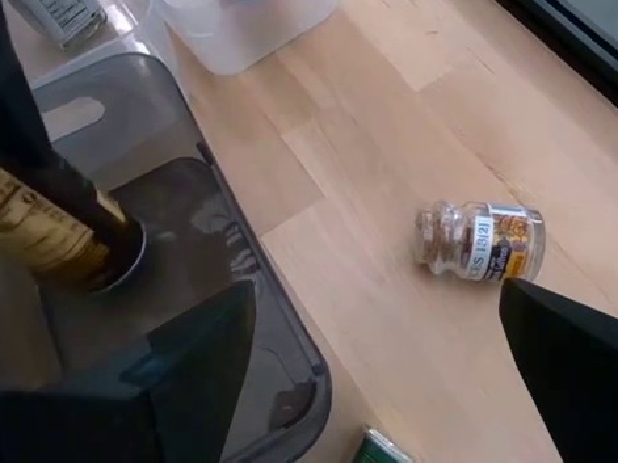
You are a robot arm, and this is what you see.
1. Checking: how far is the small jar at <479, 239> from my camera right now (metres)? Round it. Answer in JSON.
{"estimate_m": 0.21}
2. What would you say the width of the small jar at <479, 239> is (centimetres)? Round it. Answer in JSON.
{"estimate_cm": 4}
